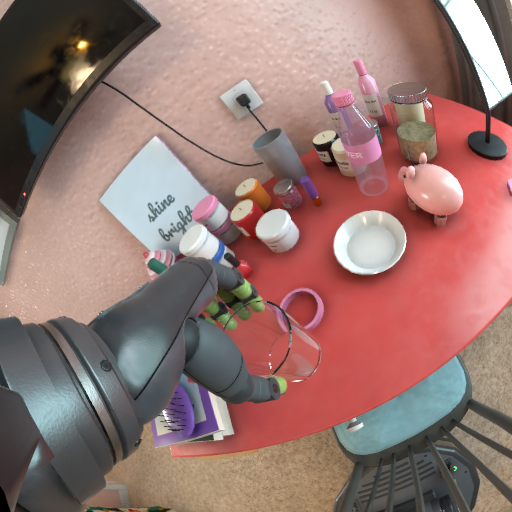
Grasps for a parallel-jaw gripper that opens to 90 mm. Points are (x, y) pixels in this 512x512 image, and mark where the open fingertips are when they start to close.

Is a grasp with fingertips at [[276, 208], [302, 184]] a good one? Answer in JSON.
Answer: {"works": true}

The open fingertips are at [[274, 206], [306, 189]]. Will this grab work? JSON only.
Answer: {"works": true}

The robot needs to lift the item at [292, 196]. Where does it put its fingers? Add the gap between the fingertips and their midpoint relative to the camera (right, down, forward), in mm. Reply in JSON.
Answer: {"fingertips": [[276, 203], [301, 187]], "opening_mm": 65, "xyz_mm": [72, -133, 473]}

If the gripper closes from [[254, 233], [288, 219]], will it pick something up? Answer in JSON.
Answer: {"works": false, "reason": "finger_hits_object"}

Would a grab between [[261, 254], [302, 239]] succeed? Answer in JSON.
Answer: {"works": false, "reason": "slips"}

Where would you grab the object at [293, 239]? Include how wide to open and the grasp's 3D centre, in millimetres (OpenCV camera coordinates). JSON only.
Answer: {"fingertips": [[261, 247], [297, 218]], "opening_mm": 90, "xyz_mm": [45, -45, 430]}

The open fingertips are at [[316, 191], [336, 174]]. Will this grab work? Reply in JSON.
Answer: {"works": false, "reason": "finger_hits_object"}

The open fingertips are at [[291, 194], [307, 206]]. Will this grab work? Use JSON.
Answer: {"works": false, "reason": "misses"}

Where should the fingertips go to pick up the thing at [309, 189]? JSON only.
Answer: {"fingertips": [[301, 195], [319, 185]]}

